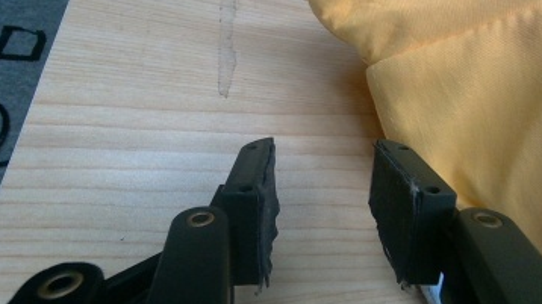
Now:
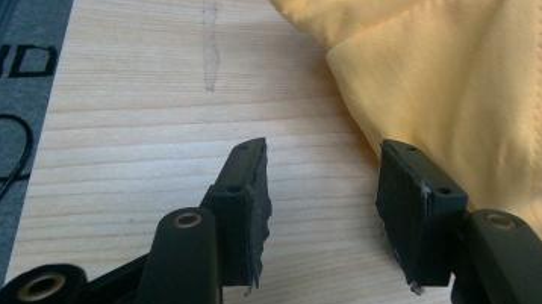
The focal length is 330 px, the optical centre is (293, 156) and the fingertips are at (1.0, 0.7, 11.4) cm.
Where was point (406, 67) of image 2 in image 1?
[462, 93]
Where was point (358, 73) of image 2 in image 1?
[403, 94]
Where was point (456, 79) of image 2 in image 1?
[519, 112]
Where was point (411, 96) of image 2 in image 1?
[461, 125]
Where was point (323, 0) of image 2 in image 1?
[372, 8]
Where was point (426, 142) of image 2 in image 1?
[472, 179]
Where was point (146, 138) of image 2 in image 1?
[146, 143]
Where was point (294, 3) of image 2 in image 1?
[337, 8]
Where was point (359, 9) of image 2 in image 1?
[415, 22]
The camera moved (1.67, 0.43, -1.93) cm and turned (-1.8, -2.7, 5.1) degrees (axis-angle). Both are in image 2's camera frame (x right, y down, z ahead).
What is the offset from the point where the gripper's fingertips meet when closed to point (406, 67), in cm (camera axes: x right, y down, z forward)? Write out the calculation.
Same point in image 1: (462, 93)
Lens distortion: small
Corrected for the turn = (462, 93) rotated by (1.8, 2.7, -5.1) degrees = (476, 64)
Disparity in x = 476 - 406 = 70 px
Pixels from centre = 476 - 293 = 183 px
Depth = (focal length * move right - pixels from centre * move ahead) / disparity = (330 * 1.67 - 183 * (-1.93)) / 70 = (551.1 - (-353.19)) / 70 = 904.29 / 70 = 12.9 cm
Right of the camera = (x - centre x) * depth / focal length = (406 - 293) * 12.9 / 330 = 4.4 cm
Down from the camera = (y - centre y) * depth / focal length = (67 - 156) * 12.9 / 330 = -3.5 cm
Offset = (right, down, depth) - fingertips = (4.4, -3.5, 12.9) - (1.0, 0.7, 11.4) = (3.4, -4.2, 1.5) cm
Would closing now pinch that exact spot? no
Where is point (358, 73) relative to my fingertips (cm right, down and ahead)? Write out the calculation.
Same point in image 1: (403, 94)
Lens distortion: small
Corrected for the turn = (403, 94) rotated by (1.8, 2.7, -5.1) degrees = (415, 72)
Disparity in x = 415 - 358 = 57 px
Pixels from centre = 415 - 293 = 122 px
Depth = (focal length * move right - pixels from centre * move ahead) / disparity = (330 * 1.67 - 122 * (-1.93)) / 57 = (551.1 - (-235.46)) / 57 = 786.56 / 57 = 13.8 cm
Right of the camera = (x - centre x) * depth / focal length = (358 - 293) * 13.8 / 330 = 2.7 cm
Down from the camera = (y - centre y) * depth / focal length = (73 - 156) * 13.8 / 330 = -3.5 cm
Offset = (right, down, depth) - fingertips = (2.7, -3.5, 13.8) - (1.0, 0.7, 11.4) = (1.7, -4.2, 2.4) cm
Would closing now pinch that exact spot? no
